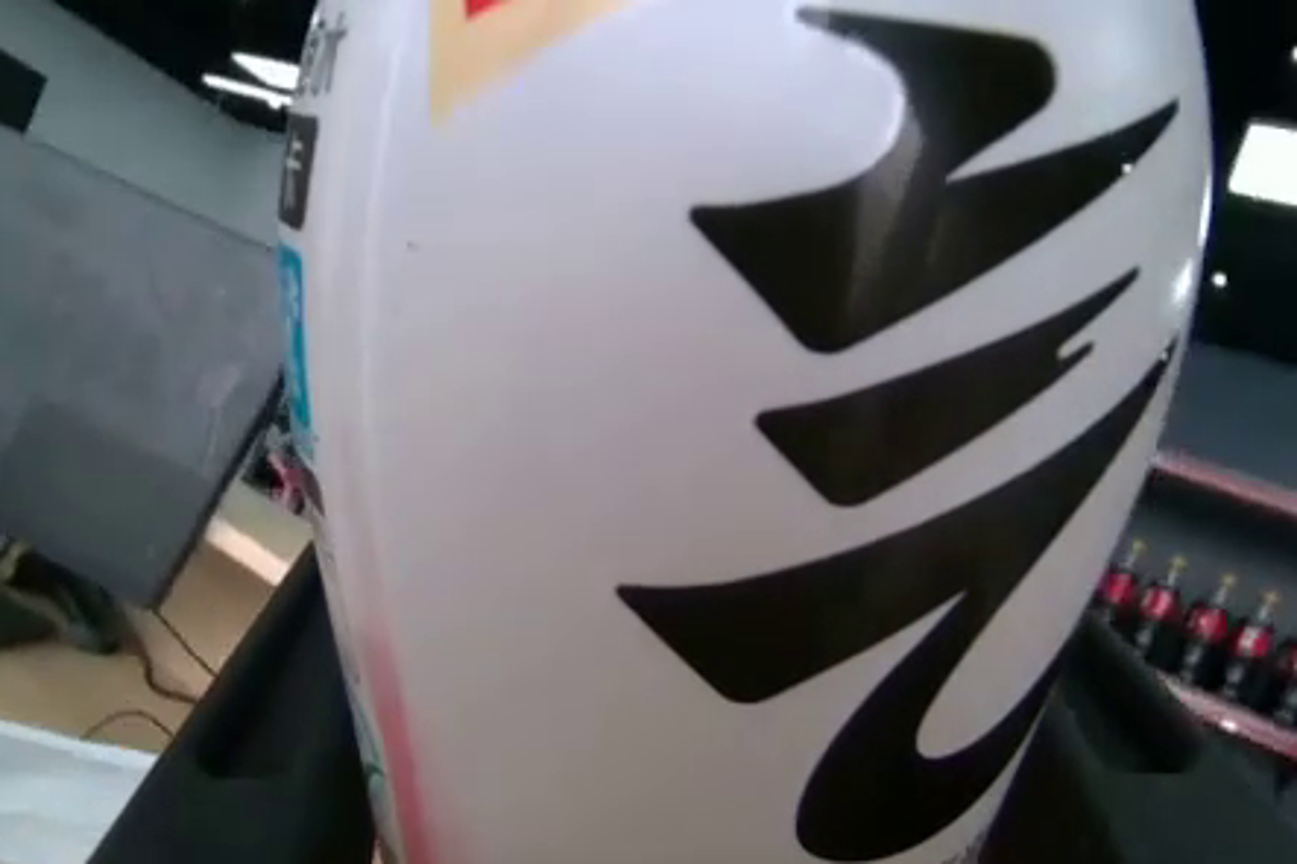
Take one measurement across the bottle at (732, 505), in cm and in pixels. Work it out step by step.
True size ≈ 5.9 cm
Edge pixels: (317, 505), (1131, 505)
Size in pixels = 1131 - 317 = 814 px
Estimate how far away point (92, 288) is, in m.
0.748
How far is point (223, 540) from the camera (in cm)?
71.6
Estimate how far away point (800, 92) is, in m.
0.053
